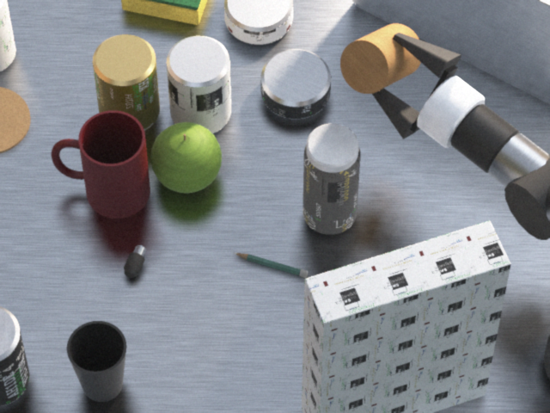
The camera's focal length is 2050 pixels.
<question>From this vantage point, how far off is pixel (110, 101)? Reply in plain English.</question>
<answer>About 7.9 ft from the camera.</answer>
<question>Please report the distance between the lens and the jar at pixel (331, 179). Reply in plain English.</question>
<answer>The depth is 7.5 ft.</answer>
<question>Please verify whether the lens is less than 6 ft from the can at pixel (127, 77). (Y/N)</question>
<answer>N</answer>
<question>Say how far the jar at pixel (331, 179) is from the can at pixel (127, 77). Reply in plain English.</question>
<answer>I get 0.9 ft.</answer>
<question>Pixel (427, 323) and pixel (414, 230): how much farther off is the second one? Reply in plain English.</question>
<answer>1.0 ft.</answer>
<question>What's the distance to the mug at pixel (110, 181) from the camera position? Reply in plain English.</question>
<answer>7.7 ft.</answer>
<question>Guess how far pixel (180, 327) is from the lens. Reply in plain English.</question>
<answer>Roughly 7.7 ft.</answer>
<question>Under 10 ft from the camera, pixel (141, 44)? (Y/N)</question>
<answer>Y</answer>
